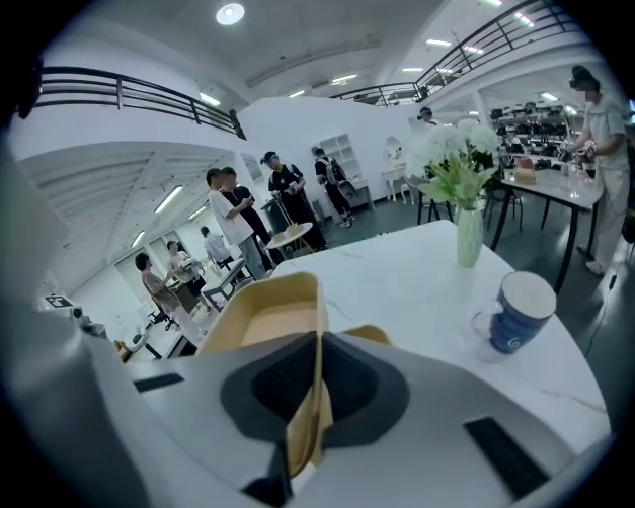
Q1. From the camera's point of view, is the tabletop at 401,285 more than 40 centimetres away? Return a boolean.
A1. false

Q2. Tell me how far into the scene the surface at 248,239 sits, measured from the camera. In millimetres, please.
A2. Roughly 1768 millimetres from the viewpoint.

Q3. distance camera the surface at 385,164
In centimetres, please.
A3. Maybe 311.5 centimetres.

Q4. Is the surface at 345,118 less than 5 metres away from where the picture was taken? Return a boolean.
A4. true

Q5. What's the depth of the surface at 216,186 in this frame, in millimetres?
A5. Close to 1587 millimetres.

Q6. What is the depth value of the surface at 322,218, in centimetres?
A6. About 364.4 centimetres.

